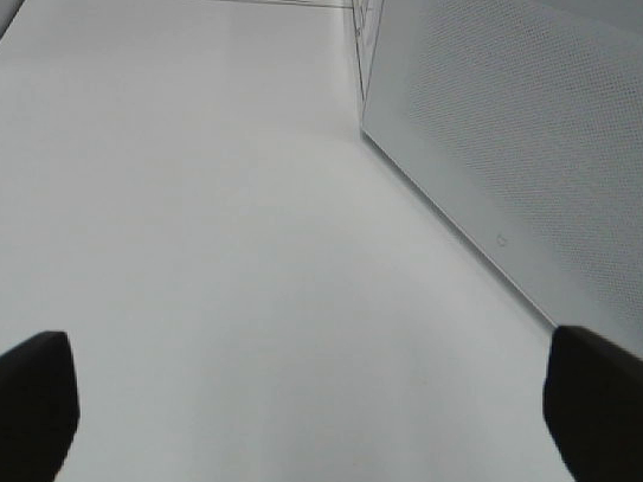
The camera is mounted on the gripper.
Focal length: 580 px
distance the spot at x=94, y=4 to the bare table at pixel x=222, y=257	382mm
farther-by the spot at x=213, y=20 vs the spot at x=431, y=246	179mm
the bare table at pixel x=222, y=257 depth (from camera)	425mm
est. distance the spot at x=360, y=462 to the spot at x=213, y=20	483mm
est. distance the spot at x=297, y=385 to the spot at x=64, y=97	350mm
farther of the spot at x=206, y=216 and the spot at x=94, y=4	the spot at x=94, y=4
